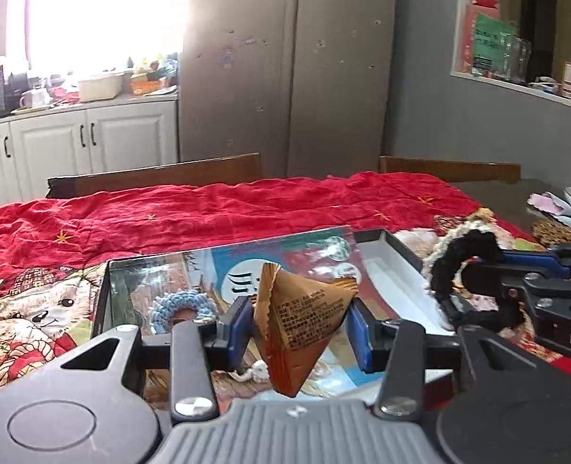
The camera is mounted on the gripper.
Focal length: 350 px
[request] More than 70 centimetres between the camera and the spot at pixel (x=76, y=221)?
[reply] nope
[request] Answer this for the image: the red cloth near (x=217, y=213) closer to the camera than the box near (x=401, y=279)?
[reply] nope
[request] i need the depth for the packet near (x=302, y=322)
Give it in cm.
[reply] Approximately 13.0 centimetres.
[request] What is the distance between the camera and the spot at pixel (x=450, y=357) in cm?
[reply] The camera is 8.7 centimetres from the spot at pixel (x=450, y=357).
